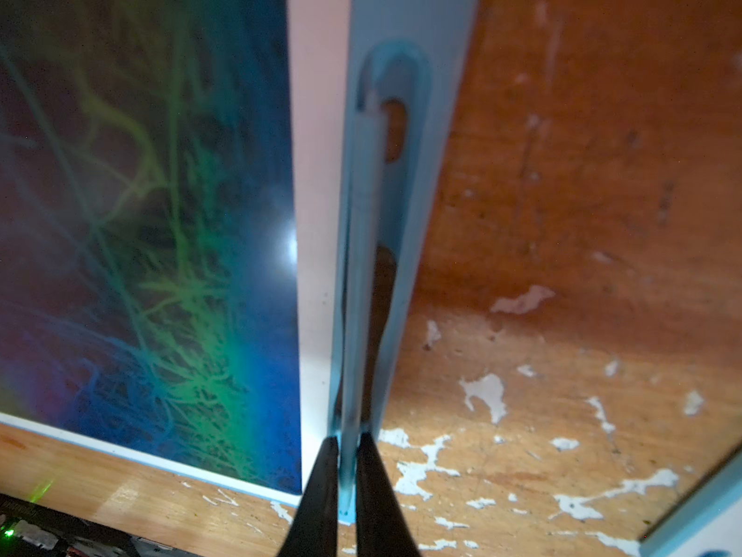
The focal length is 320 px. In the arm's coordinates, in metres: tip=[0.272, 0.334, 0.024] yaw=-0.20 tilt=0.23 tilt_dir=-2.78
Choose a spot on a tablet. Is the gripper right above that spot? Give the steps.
Tablet: pixel (103, 219)
Spot straight below the gripper: (357, 431)
Gap right in the picture ~ -0.058 m
Gap up in the picture ~ 0.066 m
Picture right, in the arm's axes = (cos(yaw), sin(yaw)) = (cos(-0.20), sin(-0.20)) = (0.980, -0.199)
Picture up, in the arm's axes = (-sin(yaw), cos(yaw)) = (0.199, 0.980)
Move = gap right * picture right + gap up * picture up = -0.058 * (0.980, -0.199) + 0.066 * (0.199, 0.980) = (-0.044, 0.076) m
New position = tip + move = (0.272, 0.334) + (-0.044, 0.076) = (0.228, 0.410) m
Length of the move = sqrt((-0.044)**2 + 0.076**2) = 0.088 m
Lined up (within 0.02 m)? 0.088 >= 0.02, so no
